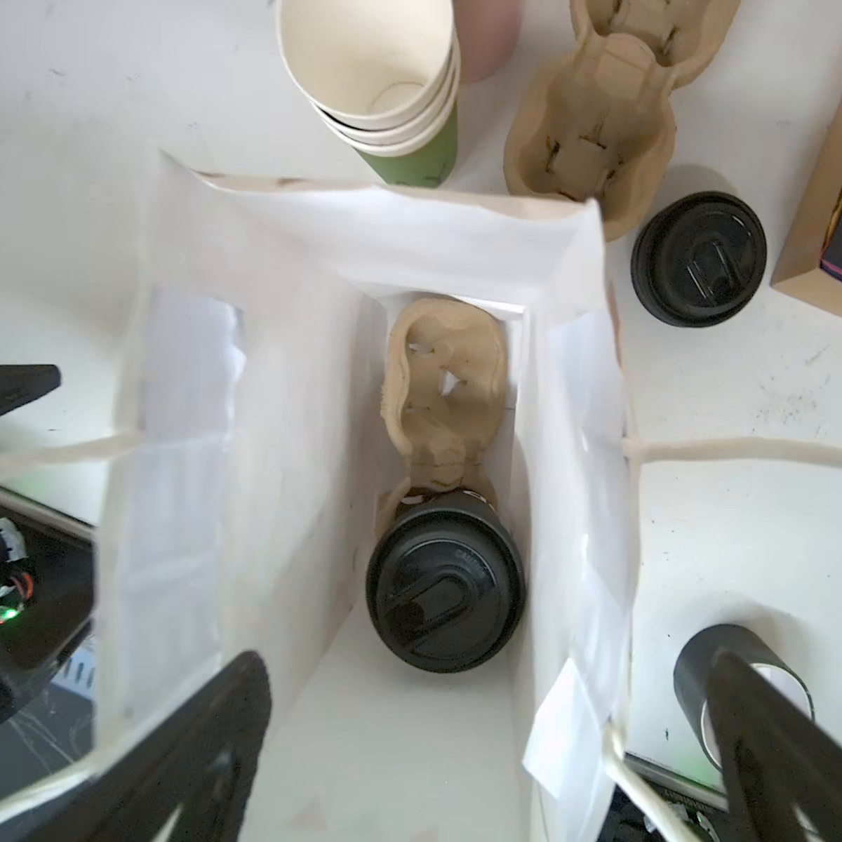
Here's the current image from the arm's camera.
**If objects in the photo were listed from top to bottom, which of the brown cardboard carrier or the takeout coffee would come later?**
the takeout coffee

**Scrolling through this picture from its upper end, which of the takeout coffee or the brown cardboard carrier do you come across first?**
the brown cardboard carrier

